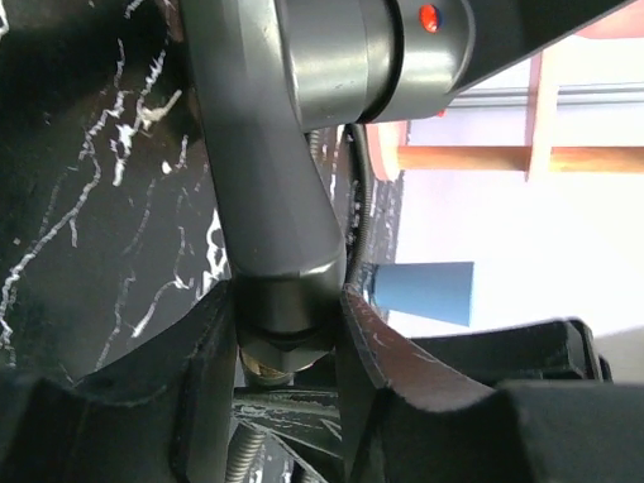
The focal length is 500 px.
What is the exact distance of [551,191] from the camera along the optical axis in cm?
85.8

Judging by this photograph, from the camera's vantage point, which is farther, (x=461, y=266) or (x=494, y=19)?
(x=461, y=266)

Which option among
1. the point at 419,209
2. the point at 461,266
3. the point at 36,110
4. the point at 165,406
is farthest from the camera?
the point at 419,209

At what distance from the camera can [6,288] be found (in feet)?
0.502

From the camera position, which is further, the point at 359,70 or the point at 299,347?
the point at 359,70

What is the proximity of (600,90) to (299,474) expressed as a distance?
31.72 inches

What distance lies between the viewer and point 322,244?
0.120 m

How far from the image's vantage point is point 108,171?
19.2cm

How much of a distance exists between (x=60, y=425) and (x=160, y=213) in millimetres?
195

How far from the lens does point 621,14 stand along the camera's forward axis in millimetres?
449

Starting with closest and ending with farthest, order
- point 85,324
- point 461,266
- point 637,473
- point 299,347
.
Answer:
point 637,473 → point 299,347 → point 85,324 → point 461,266

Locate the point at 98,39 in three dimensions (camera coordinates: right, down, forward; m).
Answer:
(-0.086, -0.078, 0.182)

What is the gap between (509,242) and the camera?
852 mm

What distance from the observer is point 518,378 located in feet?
0.557

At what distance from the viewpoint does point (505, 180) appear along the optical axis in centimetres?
88.7

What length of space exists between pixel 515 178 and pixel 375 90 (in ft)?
2.513

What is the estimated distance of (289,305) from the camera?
0.123 m

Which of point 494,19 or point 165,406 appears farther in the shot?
point 494,19

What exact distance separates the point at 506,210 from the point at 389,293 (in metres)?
0.320

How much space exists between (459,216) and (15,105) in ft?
2.670

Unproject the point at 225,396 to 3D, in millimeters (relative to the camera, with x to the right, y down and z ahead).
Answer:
(-25, 40, 128)

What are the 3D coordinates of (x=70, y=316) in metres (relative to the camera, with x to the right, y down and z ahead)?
(-0.094, 0.028, 0.179)

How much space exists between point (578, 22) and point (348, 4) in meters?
0.088
